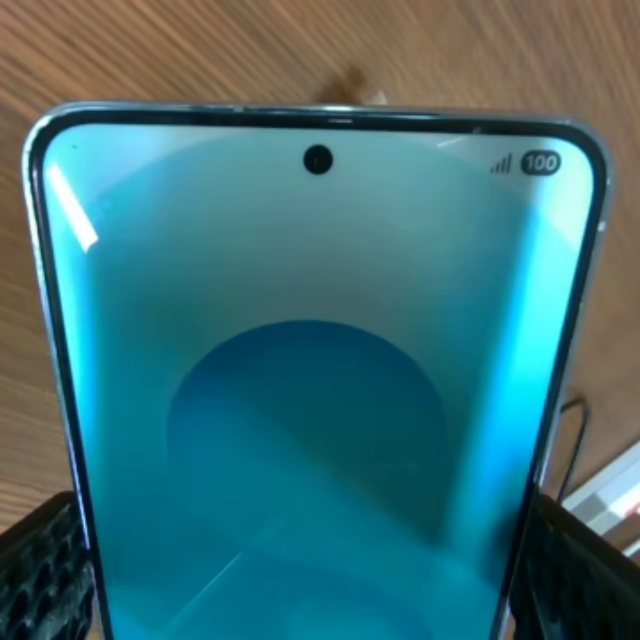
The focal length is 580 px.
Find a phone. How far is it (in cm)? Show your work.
Location: (315, 260)
Edges: (56, 371), (564, 371)
Apparent size = 564 - 56 = 508 px
Real size ≈ 6.7 cm
Distance = focal length · real size / apparent size = 580 · 6.7 / 508 = 7.6 cm
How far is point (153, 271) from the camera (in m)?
0.071
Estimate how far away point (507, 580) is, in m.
0.085
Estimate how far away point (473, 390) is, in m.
0.076
